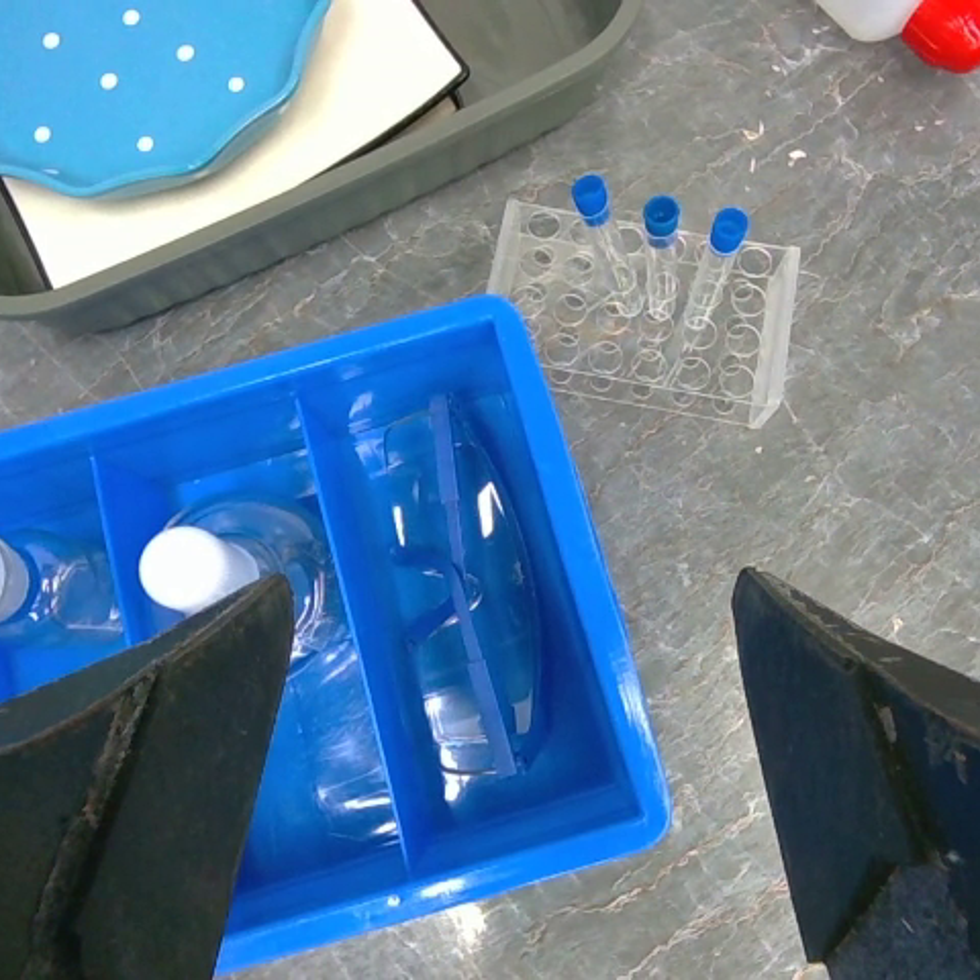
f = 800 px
Is there a blue bin in this image? (yes/no)
=> Yes.
Locate the blue dotted plate with one point.
=> (103, 62)
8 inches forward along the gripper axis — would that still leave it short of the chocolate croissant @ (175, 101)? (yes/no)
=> Can't see any chocolate croissant.
